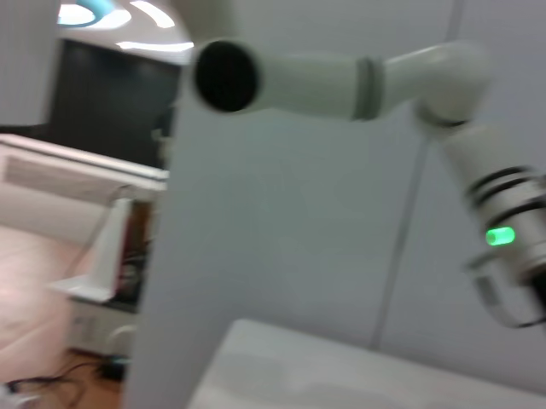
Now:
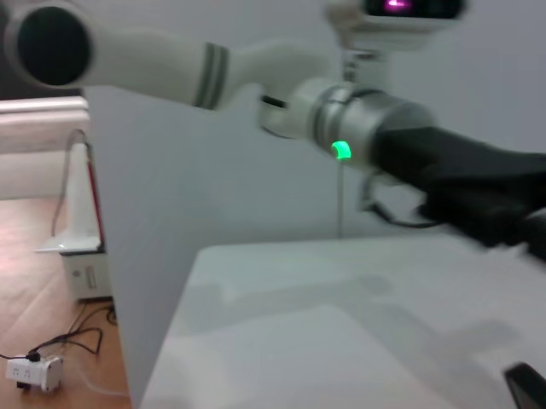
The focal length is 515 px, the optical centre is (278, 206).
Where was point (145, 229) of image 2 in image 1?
[188, 284]
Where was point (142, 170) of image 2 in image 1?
[206, 228]
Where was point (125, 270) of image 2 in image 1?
[154, 319]
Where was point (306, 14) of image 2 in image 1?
[400, 134]
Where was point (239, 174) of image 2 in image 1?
[294, 257]
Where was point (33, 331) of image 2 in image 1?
[17, 364]
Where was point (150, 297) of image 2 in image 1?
[167, 354]
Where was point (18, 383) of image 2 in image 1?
out of view
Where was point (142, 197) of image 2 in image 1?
[197, 252]
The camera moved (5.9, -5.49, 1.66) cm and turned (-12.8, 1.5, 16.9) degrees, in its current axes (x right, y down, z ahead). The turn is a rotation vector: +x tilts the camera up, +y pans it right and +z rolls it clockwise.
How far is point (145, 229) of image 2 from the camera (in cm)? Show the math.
In image 1: (188, 284)
Lens distortion: small
Without the rotation = (188, 284) rotated by (12.8, -1.5, -16.9) degrees = (185, 195)
Shift in x = 185 - 145 = 40 px
Pixels from centre = 185 - 278 = -93 px
Depth = (focal length × move right - pixels from centre × move ahead) / shift = (515 × 5.9 - (-93) × 1.66) / 40 = (3038.5 - (-154.38)) / 40 = 3192.88 / 40 = 79.8 cm
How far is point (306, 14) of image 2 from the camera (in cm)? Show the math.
In image 1: (400, 134)
Lens distortion: small
Without the rotation = (400, 134) rotated by (12.8, -1.5, -16.9) degrees = (348, -20)
Shift in x = 348 - 306 = 42 px
Pixels from centre = 348 - 278 = 70 px
Depth = (focal length × move right - pixels from centre × move ahead) / shift = (515 × 5.9 - 70 × 1.66) / 42 = (3038.5 - 116.2) / 42 = 2922.3 / 42 = 69.6 cm
